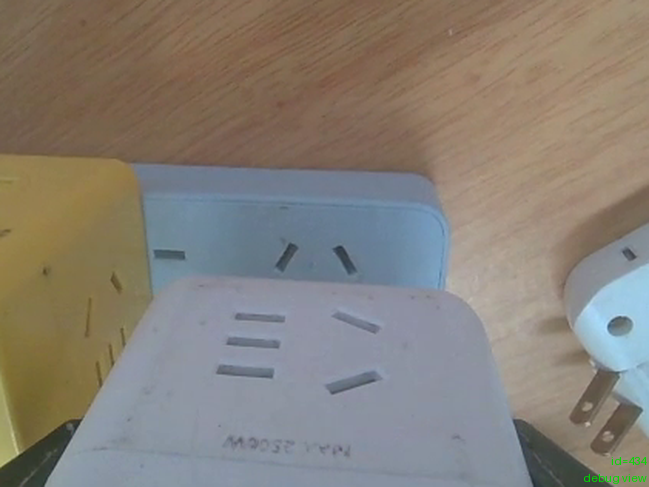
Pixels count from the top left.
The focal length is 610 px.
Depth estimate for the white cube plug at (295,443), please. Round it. The camera is separated from the white cube plug at (295,443) by 0.07 meters.
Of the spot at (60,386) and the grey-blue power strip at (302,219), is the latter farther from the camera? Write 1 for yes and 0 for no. 1
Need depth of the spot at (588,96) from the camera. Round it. By my estimate, the spot at (588,96) is 0.15 meters from the camera.
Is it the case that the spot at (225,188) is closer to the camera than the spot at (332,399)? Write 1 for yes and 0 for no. 0
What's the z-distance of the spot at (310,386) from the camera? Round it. The z-distance from the camera to the spot at (310,386) is 0.08 meters.
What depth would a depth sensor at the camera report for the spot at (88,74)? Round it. The estimated depth of the spot at (88,74) from the camera is 0.15 meters.
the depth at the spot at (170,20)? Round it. The depth of the spot at (170,20) is 0.15 meters.
